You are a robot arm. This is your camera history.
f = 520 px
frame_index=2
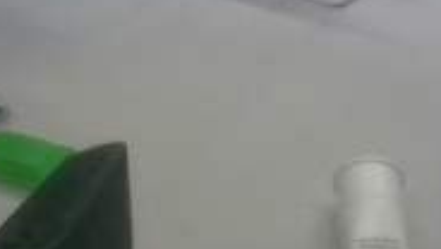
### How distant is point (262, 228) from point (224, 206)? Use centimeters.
2.0cm

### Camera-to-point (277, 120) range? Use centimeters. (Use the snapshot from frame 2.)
25.5cm

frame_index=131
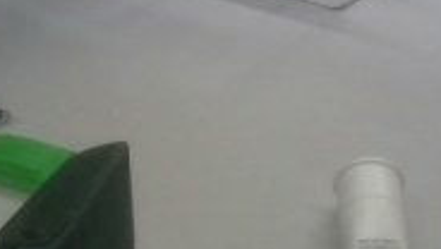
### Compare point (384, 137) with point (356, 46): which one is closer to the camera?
point (384, 137)

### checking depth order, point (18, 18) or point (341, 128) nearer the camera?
point (341, 128)

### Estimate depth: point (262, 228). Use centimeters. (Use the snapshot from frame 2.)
20.2cm

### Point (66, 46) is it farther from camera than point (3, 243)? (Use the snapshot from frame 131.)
yep

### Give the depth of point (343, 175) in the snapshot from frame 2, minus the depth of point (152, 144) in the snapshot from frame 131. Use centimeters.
-6.1cm

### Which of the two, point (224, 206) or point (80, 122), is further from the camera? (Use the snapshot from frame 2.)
point (80, 122)

